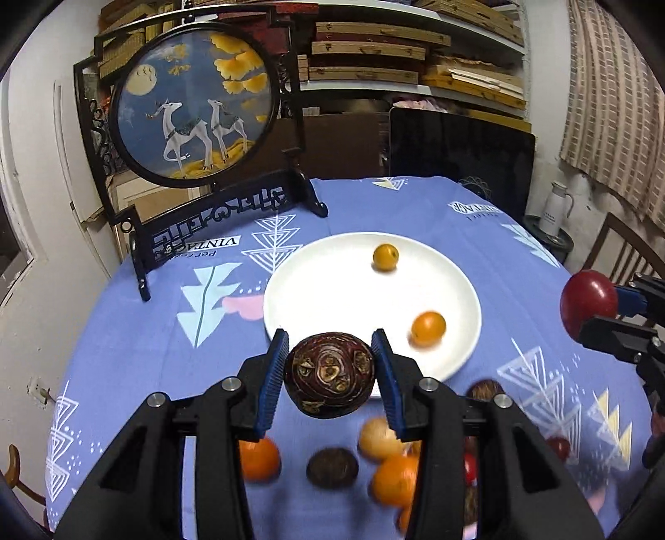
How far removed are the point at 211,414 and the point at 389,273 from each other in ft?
1.041

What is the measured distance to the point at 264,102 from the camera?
37.5 cm

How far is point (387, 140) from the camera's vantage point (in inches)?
43.00

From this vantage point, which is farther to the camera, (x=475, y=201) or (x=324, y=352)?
(x=475, y=201)

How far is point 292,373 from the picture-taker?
10.1 centimetres

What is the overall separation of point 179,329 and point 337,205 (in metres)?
0.399

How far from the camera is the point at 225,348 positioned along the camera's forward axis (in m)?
0.269

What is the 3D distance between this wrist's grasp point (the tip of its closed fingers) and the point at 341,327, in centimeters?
15.7

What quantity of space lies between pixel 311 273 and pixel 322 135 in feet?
3.121

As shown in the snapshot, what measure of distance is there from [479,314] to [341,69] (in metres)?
1.155

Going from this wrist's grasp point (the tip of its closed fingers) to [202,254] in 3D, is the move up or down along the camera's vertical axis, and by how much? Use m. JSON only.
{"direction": "up", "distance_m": 0.069}

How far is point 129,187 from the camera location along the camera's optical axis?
971mm

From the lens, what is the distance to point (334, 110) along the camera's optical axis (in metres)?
1.050

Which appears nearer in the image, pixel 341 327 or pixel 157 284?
pixel 341 327

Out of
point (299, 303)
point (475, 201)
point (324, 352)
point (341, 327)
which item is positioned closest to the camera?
point (324, 352)

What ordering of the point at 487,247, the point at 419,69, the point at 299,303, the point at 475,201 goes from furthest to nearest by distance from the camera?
the point at 419,69 → the point at 475,201 → the point at 487,247 → the point at 299,303

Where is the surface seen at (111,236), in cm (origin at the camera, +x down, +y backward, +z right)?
(-21.1, -106.2, -125.4)

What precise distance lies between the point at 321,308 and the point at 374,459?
184 mm

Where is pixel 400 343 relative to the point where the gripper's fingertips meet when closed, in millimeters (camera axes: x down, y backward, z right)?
(41, -132, 77)

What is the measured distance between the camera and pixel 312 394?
9.5cm

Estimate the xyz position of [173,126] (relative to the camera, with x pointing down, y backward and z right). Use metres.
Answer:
(-0.235, -0.305, -0.249)

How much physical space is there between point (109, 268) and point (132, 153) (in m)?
1.203

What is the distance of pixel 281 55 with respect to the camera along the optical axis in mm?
345

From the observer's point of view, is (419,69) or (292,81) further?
(419,69)

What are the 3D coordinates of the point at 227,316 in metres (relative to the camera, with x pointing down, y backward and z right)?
(0.056, -0.306, -0.129)

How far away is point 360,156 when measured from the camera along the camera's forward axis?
3.699ft

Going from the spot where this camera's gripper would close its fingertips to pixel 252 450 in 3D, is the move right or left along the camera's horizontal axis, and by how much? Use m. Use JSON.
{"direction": "left", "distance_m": 0.058}
